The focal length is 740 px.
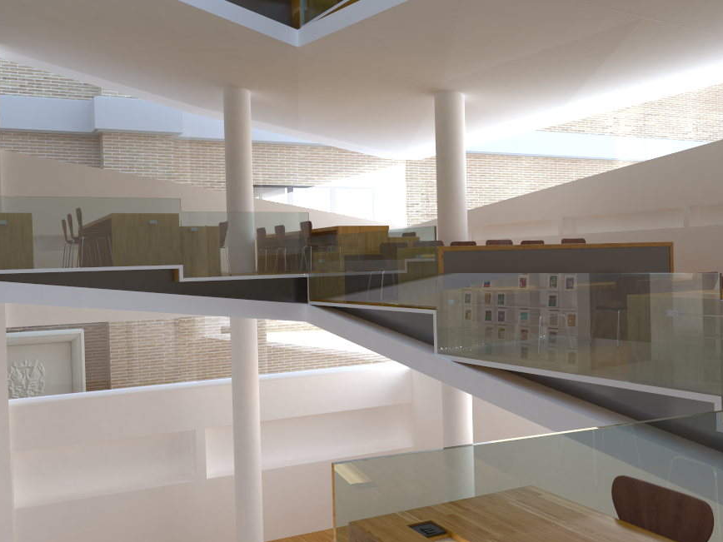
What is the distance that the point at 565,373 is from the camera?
572cm

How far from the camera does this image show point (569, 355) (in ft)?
18.7

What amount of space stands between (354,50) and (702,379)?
19.4 ft

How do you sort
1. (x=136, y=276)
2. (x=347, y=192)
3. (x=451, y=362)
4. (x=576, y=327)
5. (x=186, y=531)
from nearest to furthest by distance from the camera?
(x=576, y=327), (x=451, y=362), (x=136, y=276), (x=186, y=531), (x=347, y=192)

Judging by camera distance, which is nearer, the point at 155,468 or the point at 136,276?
the point at 136,276

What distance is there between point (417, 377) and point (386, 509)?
41.0 ft

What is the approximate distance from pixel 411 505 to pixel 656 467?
1.11 m

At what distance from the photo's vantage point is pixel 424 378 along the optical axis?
1471 cm

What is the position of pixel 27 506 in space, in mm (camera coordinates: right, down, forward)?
(-5419, 3820, 11795)

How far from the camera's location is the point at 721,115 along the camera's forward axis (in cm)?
893

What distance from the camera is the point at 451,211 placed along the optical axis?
1055 cm

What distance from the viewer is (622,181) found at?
10129mm

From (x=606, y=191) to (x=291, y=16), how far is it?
490 centimetres

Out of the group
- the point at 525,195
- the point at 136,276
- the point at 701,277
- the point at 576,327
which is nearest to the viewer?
the point at 701,277

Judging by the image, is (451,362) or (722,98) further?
(722,98)

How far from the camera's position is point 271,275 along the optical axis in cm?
899

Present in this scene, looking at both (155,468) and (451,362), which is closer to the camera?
(451,362)

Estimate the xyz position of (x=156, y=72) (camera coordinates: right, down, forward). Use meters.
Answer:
(-3.22, -3.12, 11.48)

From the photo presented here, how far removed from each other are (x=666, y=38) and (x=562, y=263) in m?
2.62

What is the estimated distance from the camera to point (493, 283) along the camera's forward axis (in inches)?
251

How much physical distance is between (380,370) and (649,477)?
1186 centimetres

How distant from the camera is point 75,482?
12512 mm

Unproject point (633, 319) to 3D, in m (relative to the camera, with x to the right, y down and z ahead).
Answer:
(1.89, 0.34, 5.19)
